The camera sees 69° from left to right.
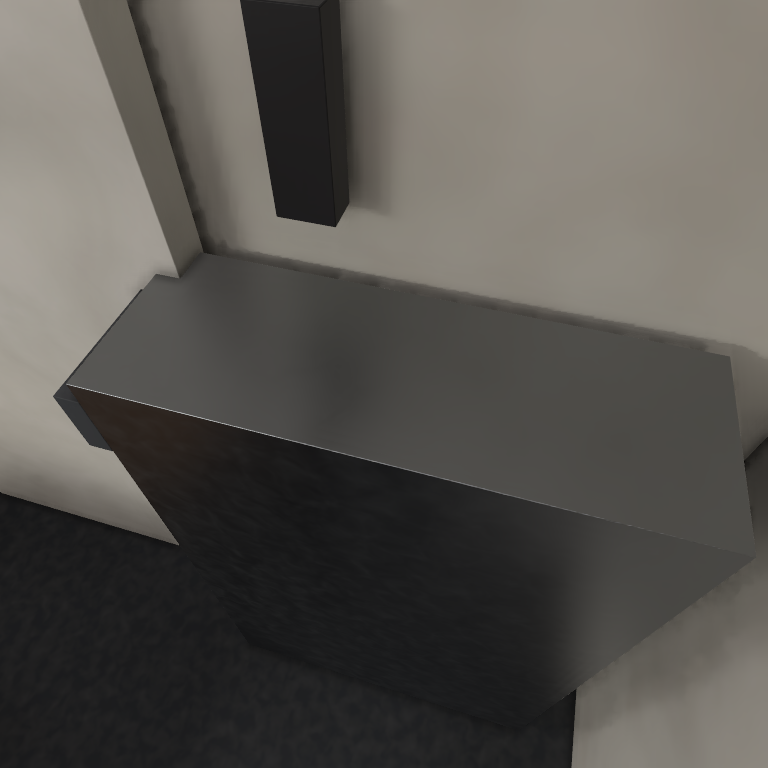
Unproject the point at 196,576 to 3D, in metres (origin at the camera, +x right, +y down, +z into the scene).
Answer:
(-0.748, 0.768, 2.239)

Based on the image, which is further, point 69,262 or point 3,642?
point 3,642

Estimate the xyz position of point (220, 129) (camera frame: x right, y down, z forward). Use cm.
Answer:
(-26.6, -41.4, 91.4)

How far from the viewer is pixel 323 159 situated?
78.8cm

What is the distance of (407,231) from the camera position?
96.4 cm

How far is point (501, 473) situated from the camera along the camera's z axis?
77.6 centimetres

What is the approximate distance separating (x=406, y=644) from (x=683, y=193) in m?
1.23

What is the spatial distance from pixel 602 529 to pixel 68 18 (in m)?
0.95

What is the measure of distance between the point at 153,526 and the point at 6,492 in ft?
2.51

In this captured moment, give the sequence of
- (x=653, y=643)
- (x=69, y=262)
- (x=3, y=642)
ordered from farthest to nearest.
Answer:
(x=3, y=642) → (x=653, y=643) → (x=69, y=262)

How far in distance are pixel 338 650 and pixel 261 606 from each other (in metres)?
0.33

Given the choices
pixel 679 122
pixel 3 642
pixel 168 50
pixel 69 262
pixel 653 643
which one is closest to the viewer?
pixel 679 122

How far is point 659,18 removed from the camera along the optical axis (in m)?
0.64

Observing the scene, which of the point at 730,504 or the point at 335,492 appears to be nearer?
the point at 730,504

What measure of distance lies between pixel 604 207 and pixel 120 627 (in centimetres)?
218.8

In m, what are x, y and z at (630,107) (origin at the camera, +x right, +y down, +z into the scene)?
(0.316, -0.355, 0.721)

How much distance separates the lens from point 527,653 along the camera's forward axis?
1.25 m

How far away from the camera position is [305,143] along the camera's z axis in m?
0.78

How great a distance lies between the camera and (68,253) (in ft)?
3.47

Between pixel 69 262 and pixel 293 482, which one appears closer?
pixel 293 482

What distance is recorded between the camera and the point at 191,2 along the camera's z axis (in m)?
0.77

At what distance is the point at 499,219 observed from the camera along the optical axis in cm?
89.7

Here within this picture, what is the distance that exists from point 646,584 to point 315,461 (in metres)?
0.53
